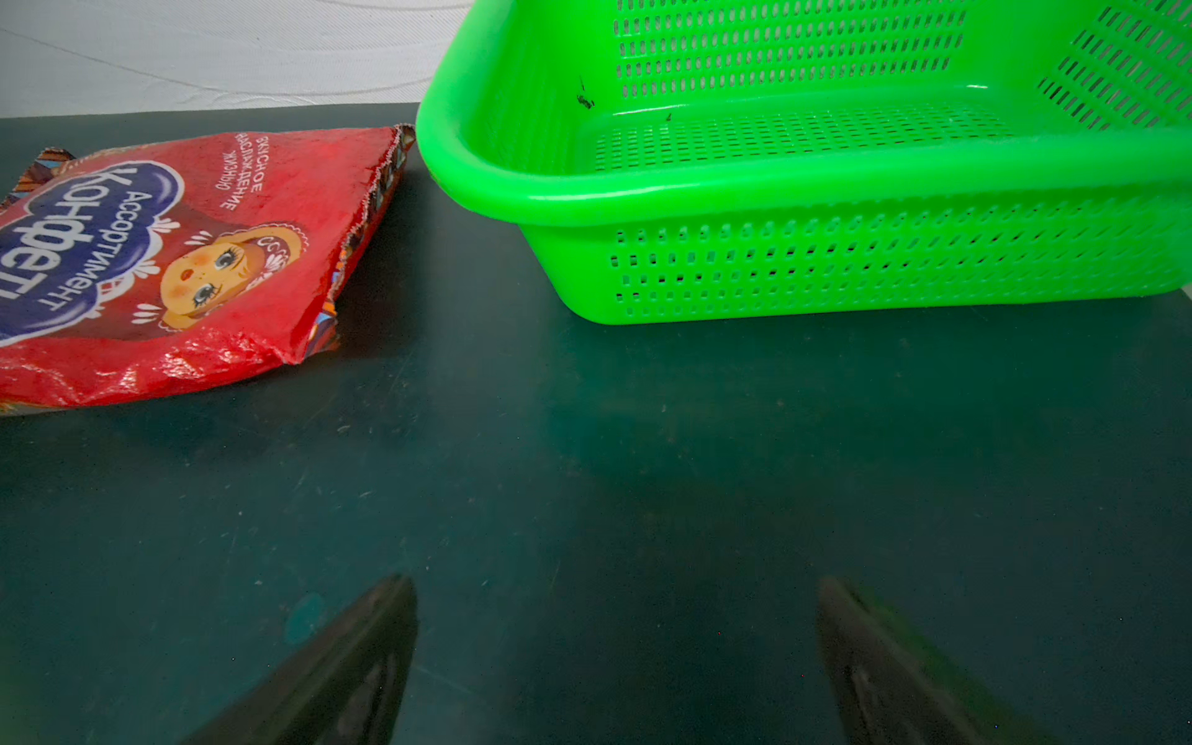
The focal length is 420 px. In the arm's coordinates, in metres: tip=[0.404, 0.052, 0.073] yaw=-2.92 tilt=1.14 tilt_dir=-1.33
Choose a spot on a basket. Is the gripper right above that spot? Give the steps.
Basket: at (839, 188)
Spot straight below the gripper: (615, 644)
Error right in the image ≈ 0.078 m
Error up in the image ≈ 0.109 m
Image right, in the arm's axes = (cos(yaw), sin(yaw)) = (cos(-2.92), sin(-2.92)) = (-0.976, -0.220)
Image up, in the arm's axes = (-sin(yaw), cos(yaw)) = (0.220, -0.976)
Move = error right · image right + error up · image up = 0.078 · (-0.976, -0.220) + 0.109 · (0.220, -0.976) = (-0.052, -0.124) m
New position = tip + move = (0.404, 0.052) + (-0.052, -0.124) = (0.352, -0.072) m
Distance to move = √((-0.052)² + (-0.124)²) = 0.134 m
Lined up (within 0.02 m)? 0.134 ≥ 0.02, so no
